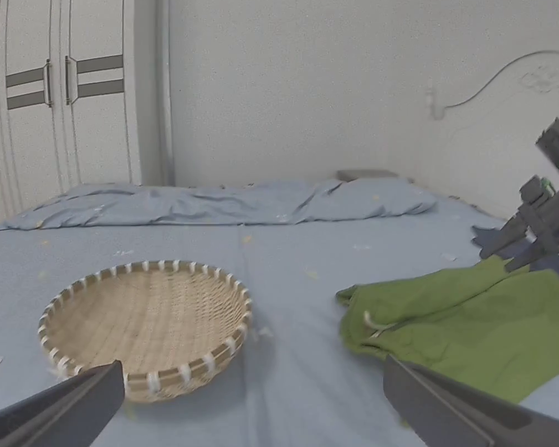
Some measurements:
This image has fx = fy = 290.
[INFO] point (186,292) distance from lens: 18 inches
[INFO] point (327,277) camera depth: 23 inches
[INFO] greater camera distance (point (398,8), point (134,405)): point (398,8)
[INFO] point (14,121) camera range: 42 inches
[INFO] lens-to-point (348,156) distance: 79 inches
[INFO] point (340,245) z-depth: 29 inches
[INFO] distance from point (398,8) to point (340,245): 74 inches
